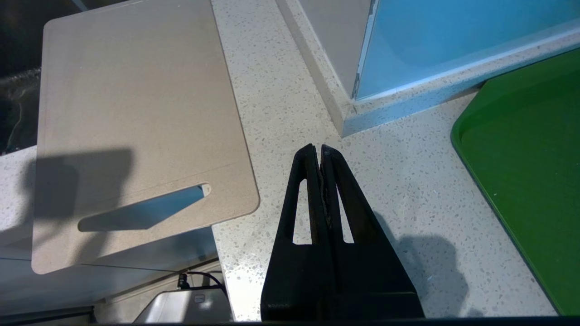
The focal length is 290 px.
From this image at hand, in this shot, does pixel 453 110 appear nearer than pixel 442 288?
No

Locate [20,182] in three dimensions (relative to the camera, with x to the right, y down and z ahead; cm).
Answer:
(-31.2, 2.2, 33.5)

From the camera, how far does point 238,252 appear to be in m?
0.294

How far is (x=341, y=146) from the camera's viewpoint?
13.07 inches

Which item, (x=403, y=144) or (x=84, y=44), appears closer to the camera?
(x=403, y=144)

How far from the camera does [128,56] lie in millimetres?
413

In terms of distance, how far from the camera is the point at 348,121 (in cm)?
30.6

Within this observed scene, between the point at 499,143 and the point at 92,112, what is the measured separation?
495 mm

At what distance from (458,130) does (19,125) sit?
2.923ft

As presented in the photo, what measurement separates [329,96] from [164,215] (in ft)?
0.737

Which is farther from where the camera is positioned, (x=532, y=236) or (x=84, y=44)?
(x=84, y=44)

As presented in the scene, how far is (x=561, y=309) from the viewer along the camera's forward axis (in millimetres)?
246

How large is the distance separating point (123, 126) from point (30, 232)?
0.511 feet

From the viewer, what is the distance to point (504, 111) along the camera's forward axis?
32.5 cm

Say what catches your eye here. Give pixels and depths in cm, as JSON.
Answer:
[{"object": "green tray", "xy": [526, 149], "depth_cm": 31.2}]

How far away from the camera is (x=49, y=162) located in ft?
1.148

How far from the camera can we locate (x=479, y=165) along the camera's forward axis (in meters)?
0.308

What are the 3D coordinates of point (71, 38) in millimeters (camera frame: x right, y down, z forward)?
(-331, -190, 439)
